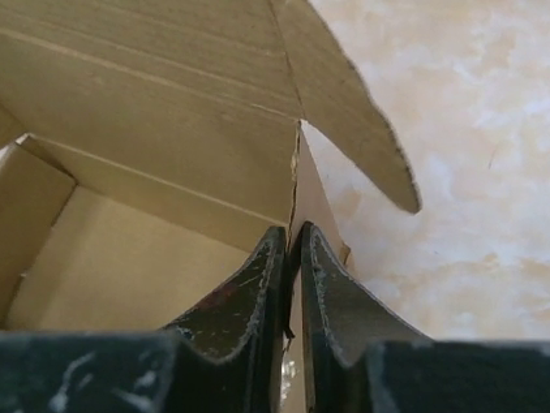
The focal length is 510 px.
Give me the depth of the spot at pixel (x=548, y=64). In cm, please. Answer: 28.0
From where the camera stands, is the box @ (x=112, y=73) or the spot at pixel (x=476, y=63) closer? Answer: box @ (x=112, y=73)
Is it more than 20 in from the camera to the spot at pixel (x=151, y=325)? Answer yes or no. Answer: no
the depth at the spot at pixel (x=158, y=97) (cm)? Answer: 16.4
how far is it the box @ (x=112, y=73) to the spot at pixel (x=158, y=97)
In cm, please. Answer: 1.6
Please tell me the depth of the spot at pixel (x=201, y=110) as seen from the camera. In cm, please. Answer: 16.0
